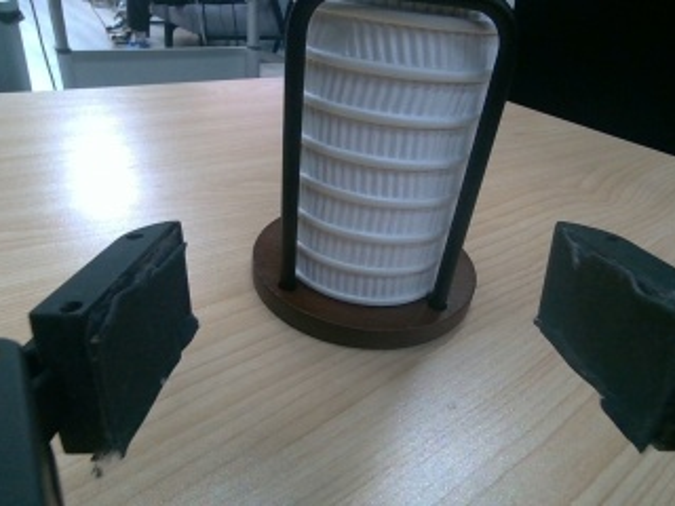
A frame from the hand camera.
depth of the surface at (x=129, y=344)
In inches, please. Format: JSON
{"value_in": 3.1}

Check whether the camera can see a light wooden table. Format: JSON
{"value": true}

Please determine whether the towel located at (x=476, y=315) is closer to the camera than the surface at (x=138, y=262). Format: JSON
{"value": null}

